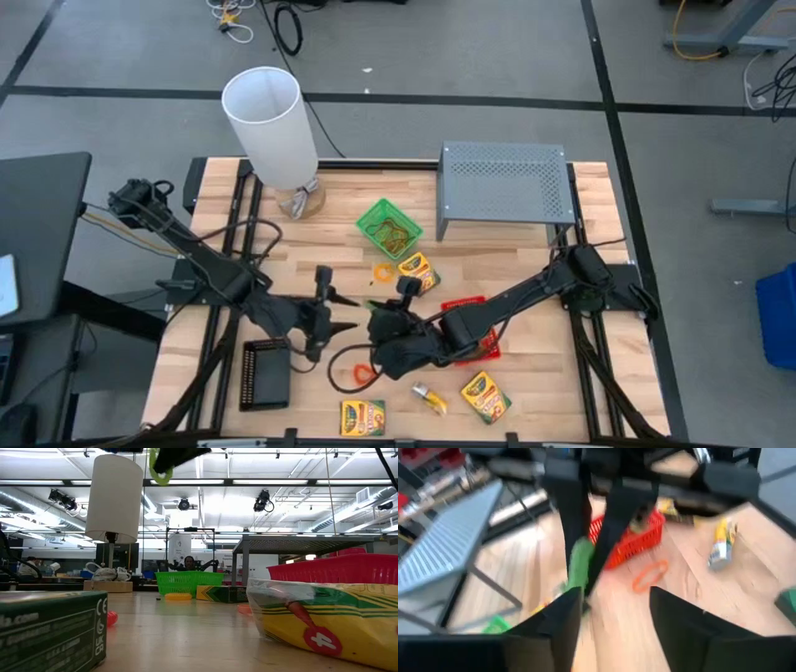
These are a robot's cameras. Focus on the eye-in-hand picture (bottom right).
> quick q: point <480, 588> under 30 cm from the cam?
No
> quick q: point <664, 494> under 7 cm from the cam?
No
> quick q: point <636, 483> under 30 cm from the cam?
Yes
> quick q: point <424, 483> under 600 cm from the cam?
Yes
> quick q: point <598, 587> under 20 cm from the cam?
No
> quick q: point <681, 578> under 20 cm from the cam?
No
